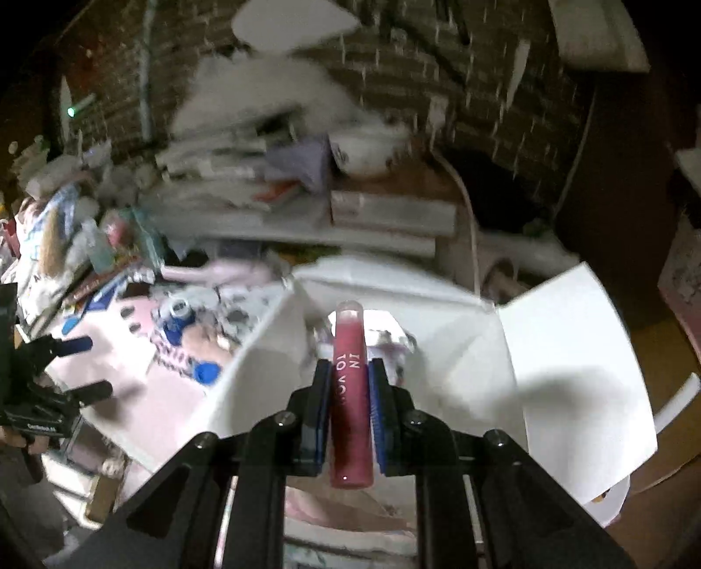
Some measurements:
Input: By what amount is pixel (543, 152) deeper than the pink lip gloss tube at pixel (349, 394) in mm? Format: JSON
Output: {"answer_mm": 332}
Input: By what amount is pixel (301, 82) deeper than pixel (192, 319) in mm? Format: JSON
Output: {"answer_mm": 49}
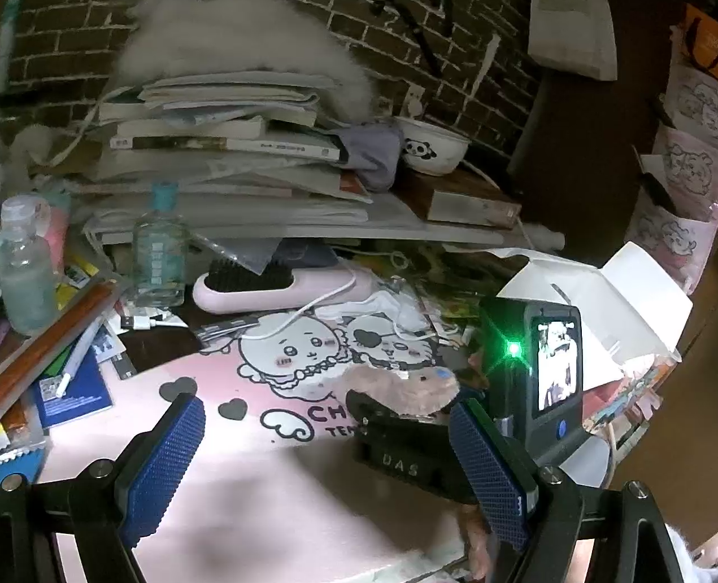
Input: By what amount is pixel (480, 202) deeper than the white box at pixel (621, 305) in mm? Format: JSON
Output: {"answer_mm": 107}
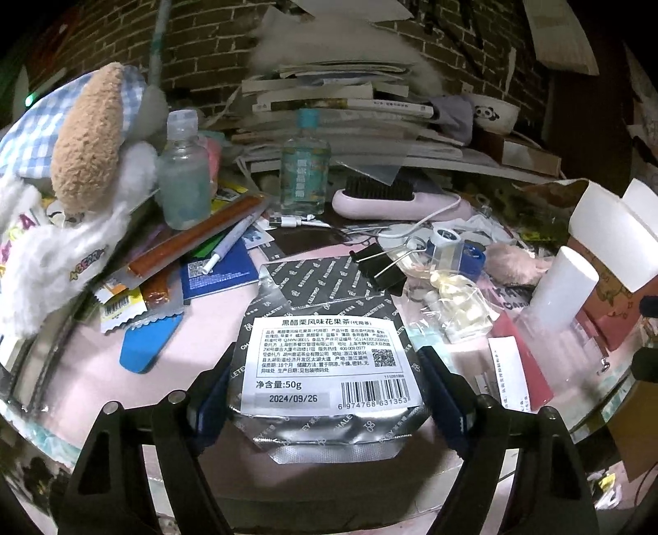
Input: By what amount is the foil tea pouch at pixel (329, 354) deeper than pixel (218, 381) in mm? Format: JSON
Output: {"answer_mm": 20}
